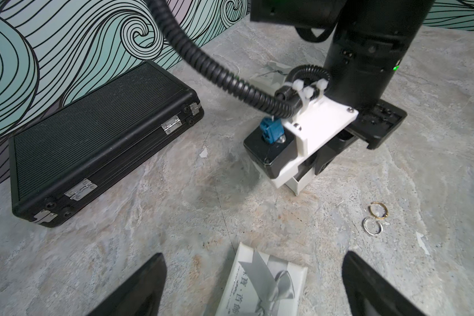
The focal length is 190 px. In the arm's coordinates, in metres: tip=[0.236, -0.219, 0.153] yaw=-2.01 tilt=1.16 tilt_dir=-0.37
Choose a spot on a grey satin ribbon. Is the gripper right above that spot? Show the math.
Grey satin ribbon: at (273, 288)
Where the gripper would land: (273, 283)
Offset right in the picture ≈ 0.000 m
Offset up in the picture ≈ -0.003 m
Picture right, in the arm's axes = (cos(yaw), sin(yaw)) = (cos(-2.01), sin(-2.01)) = (-0.425, -0.905)
Picture up, in the arm's axes = (-sin(yaw), cos(yaw)) = (0.905, -0.425)
Move = offset right · picture right + offset up · picture up = 0.000 · (-0.425, -0.905) + (-0.003) · (0.905, -0.425) = (-0.003, 0.001) m
Goal = tip + move = (0.236, -0.219) + (-0.003, 0.001) = (0.233, -0.218) m
Length of the move = √((-0.003)² + 0.001²) = 0.003 m
Lined up (within 0.02 m)? 0.003 < 0.02, so yes
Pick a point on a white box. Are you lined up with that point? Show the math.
White box: at (262, 272)
Where the gripper would land: (273, 283)
Offset right in the picture ≈ -0.010 m
Offset up in the picture ≈ 0.010 m
Picture right, in the arm's axes = (cos(yaw), sin(yaw)) = (cos(-2.01), sin(-2.01)) = (-0.425, -0.905)
Picture up, in the arm's axes = (-sin(yaw), cos(yaw)) = (0.905, -0.425)
Move = offset right · picture right + offset up · picture up = -0.010 · (-0.425, -0.905) + 0.010 · (0.905, -0.425) = (0.013, 0.005) m
Goal = tip + move = (0.236, -0.219) + (0.013, 0.005) = (0.249, -0.214) m
Length of the move = √(0.013² + 0.005²) = 0.014 m
Lined up (within 0.02 m)? 0.014 < 0.02, so yes
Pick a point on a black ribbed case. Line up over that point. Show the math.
Black ribbed case: at (70, 155)
Where the gripper would land: (273, 283)
Offset right in the picture ≈ -0.302 m
Offset up in the picture ≈ 0.162 m
Picture right, in the arm's axes = (cos(yaw), sin(yaw)) = (cos(-2.01), sin(-2.01)) = (-0.425, -0.905)
Picture up, in the arm's axes = (-sin(yaw), cos(yaw)) = (0.905, -0.425)
Move = offset right · picture right + offset up · picture up = -0.302 · (-0.425, -0.905) + 0.162 · (0.905, -0.425) = (0.275, 0.204) m
Goal = tip + move = (0.236, -0.219) + (0.275, 0.204) = (0.511, -0.015) m
Length of the move = √(0.275² + 0.204²) = 0.342 m
Lined up to begin with (within 0.02 m)? 0.342 ≥ 0.02, so no
